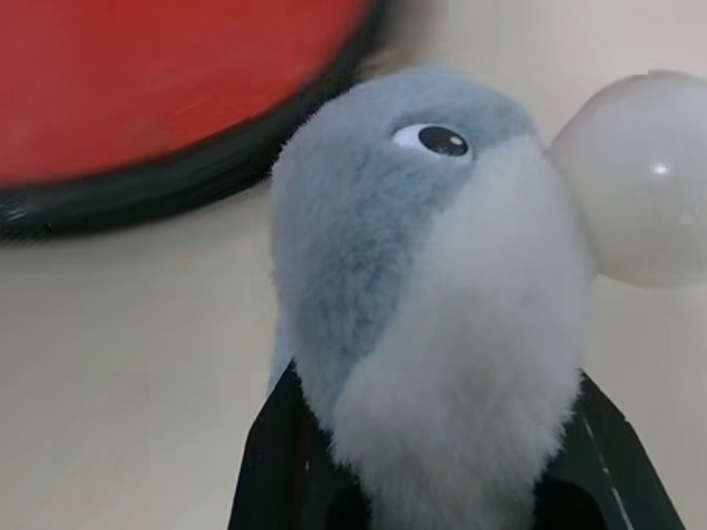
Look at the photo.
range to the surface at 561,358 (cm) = 7
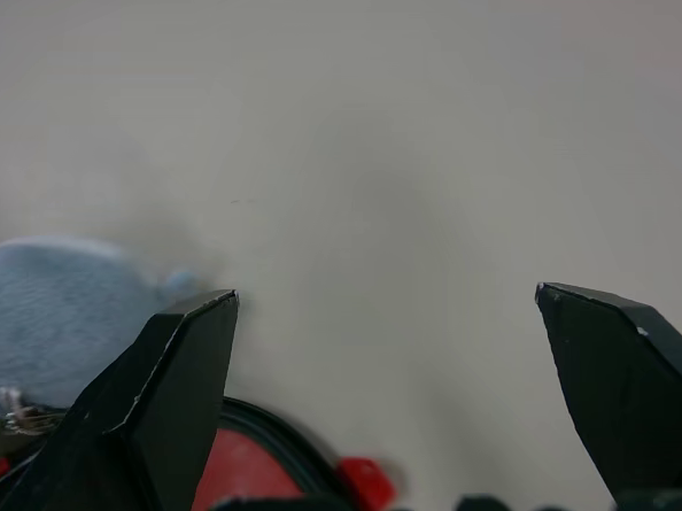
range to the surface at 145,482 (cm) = 6
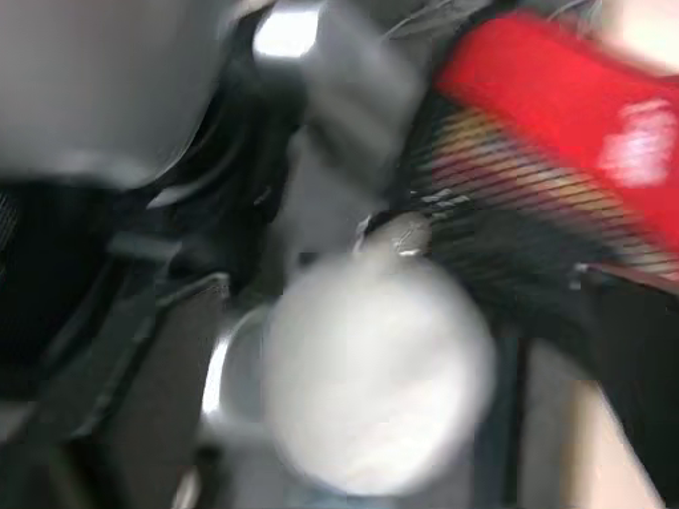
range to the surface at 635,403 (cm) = 8
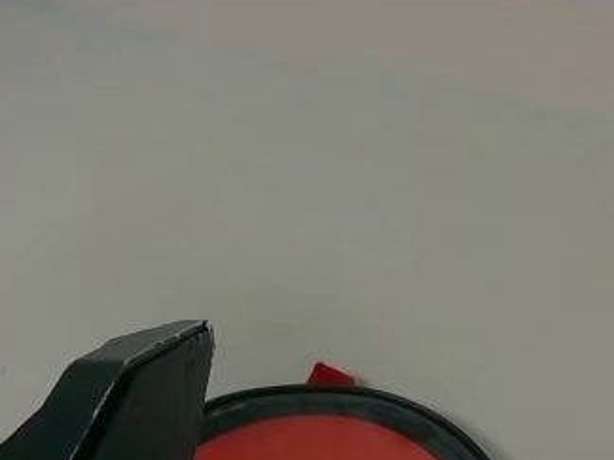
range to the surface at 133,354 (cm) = 8
